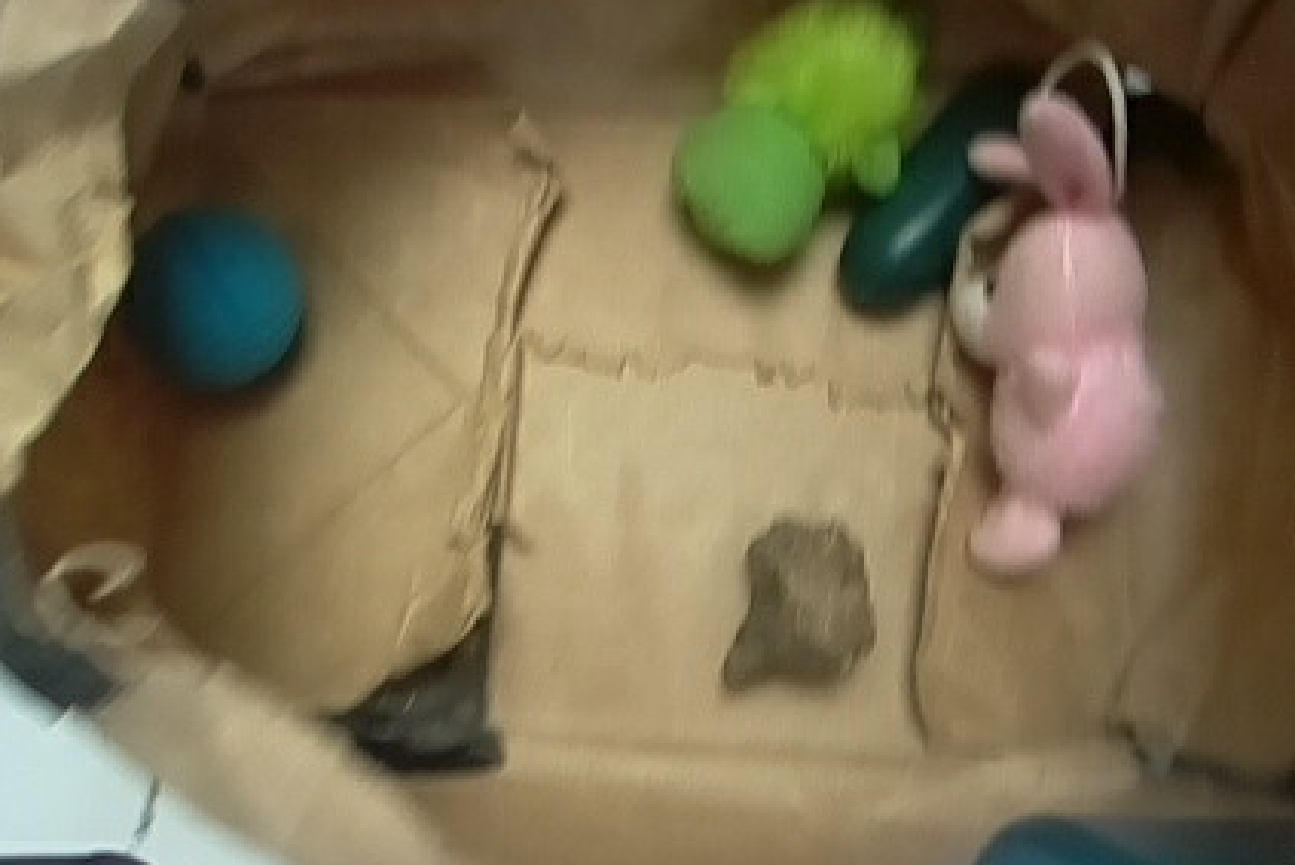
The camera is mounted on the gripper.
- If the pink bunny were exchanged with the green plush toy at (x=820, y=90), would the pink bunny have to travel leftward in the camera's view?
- yes
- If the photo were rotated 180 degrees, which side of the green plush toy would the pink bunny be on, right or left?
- left
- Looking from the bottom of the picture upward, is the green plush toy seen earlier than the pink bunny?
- no
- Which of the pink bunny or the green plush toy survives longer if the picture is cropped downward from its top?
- the pink bunny
